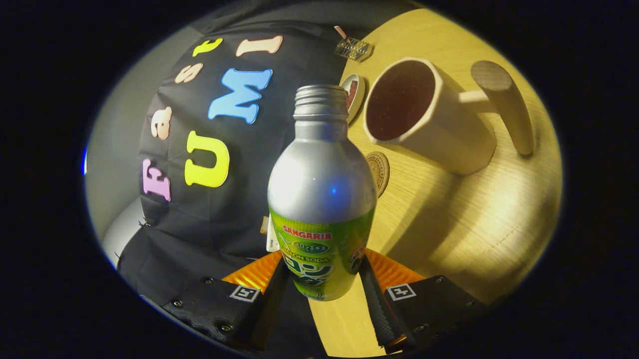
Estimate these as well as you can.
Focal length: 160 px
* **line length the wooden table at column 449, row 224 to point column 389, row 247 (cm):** 10.9
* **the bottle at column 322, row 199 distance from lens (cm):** 7.3
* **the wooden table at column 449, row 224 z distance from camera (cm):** 14.1
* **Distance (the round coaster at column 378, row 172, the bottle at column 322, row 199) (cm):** 23.3
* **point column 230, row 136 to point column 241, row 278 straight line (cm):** 74.1
